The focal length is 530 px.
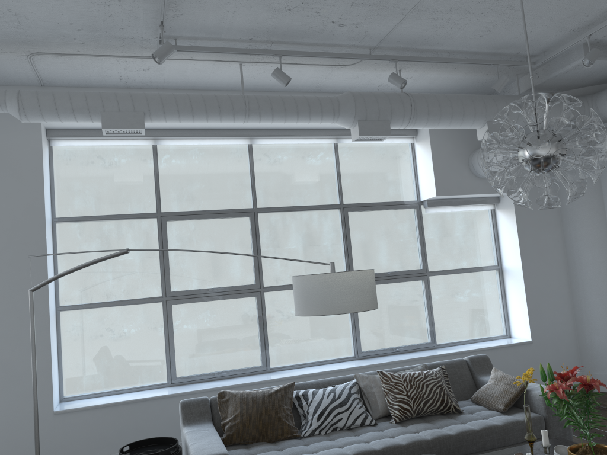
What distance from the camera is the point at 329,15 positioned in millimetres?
3610

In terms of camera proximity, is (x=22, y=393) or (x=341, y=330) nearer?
(x=22, y=393)

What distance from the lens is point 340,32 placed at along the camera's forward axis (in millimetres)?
3873

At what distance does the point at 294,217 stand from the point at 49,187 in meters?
18.4

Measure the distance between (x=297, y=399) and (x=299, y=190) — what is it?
66.7 feet

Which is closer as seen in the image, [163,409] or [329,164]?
[163,409]

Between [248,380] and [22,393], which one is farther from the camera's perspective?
[248,380]

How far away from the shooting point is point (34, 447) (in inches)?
159

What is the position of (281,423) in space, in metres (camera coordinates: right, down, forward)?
(-0.15, 1.31, 3.51)

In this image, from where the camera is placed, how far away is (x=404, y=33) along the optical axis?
13.1 feet

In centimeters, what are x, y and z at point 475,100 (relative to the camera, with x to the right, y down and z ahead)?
(155, -115, 474)

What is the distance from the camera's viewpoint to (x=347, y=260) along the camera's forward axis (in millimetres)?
5337

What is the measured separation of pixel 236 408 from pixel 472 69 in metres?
3.60

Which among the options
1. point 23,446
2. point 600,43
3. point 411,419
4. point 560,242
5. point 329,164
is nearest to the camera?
point 411,419

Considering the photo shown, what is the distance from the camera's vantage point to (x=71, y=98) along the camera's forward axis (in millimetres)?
3755

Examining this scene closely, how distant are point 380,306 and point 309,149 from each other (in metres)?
8.16

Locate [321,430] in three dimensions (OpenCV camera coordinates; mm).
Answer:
(121, 1363, 3529)

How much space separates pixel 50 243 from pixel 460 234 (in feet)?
80.3

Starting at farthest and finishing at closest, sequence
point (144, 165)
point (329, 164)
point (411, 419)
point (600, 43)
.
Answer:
point (329, 164)
point (144, 165)
point (600, 43)
point (411, 419)

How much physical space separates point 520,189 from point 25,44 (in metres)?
3.34

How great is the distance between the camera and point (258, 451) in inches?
130

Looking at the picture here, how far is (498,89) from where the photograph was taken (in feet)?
14.8

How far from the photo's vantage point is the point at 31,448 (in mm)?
4041
